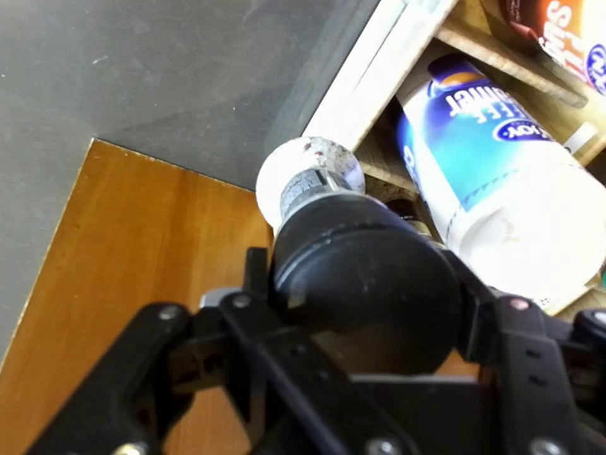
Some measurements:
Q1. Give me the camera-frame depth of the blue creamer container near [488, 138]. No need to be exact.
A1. ~25cm

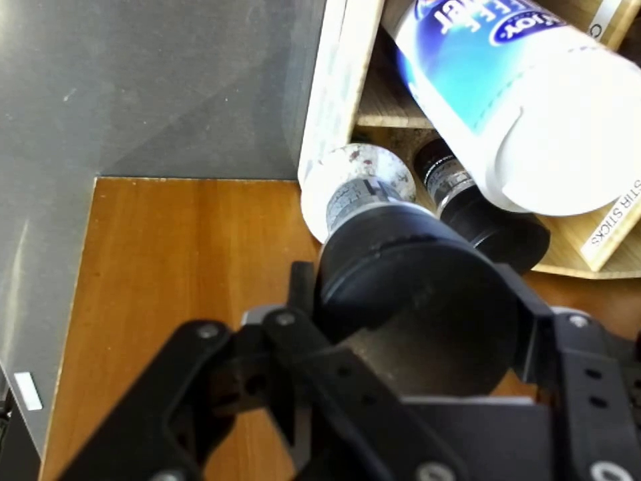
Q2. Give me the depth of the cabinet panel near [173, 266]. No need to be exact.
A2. ~33cm

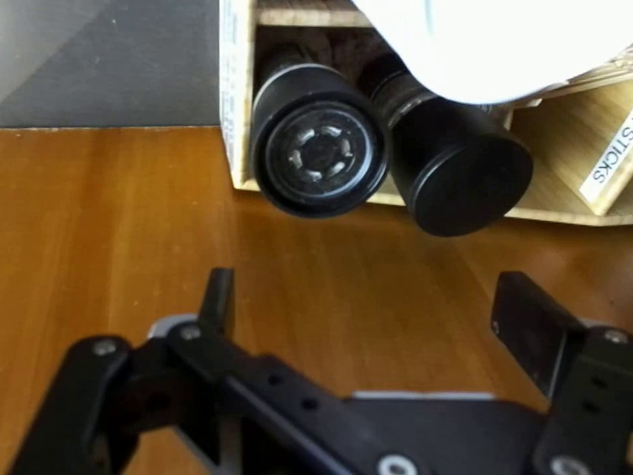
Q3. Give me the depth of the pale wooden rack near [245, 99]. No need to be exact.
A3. ~25cm

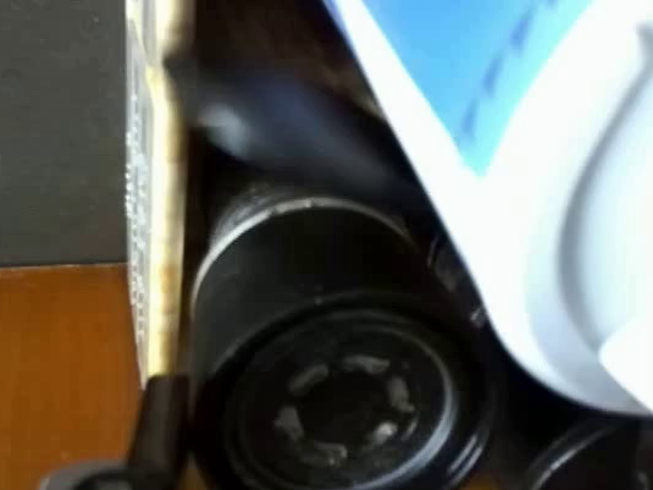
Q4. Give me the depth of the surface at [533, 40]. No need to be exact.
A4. ~9cm

